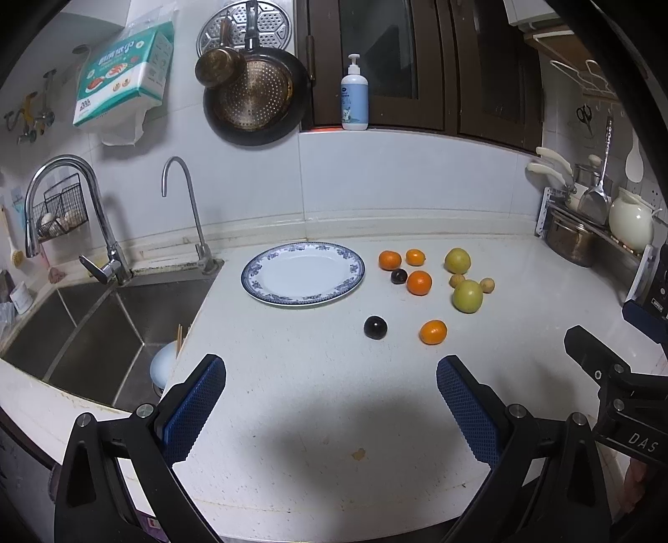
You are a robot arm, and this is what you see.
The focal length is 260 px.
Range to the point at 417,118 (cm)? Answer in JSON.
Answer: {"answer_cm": 50.3}
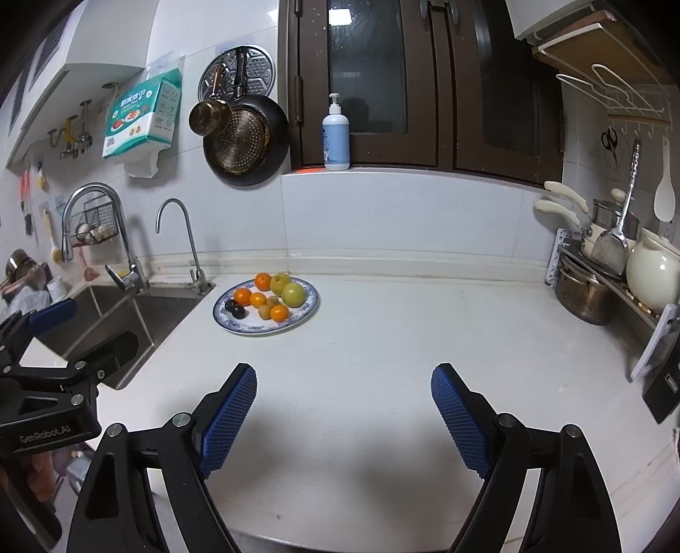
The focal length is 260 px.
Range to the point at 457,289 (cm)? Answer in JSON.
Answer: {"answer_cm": 55.2}
